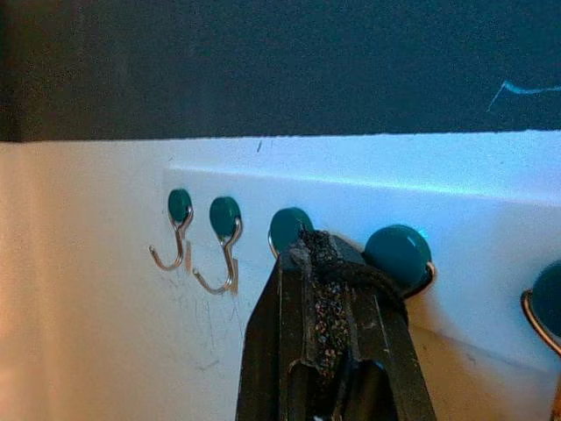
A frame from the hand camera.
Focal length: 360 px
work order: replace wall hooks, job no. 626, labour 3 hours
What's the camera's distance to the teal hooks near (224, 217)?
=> 16.8 centimeters
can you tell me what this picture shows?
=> a black gripper is in front of a row of metal hooks with round teal tops on a pale wall, with a dark area above.
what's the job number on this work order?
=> job no. 626
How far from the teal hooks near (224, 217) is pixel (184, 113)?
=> 6.8 centimeters
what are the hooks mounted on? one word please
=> wall
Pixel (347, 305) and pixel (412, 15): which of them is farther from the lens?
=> pixel (412, 15)
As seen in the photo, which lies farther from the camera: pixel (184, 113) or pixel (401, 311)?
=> pixel (184, 113)
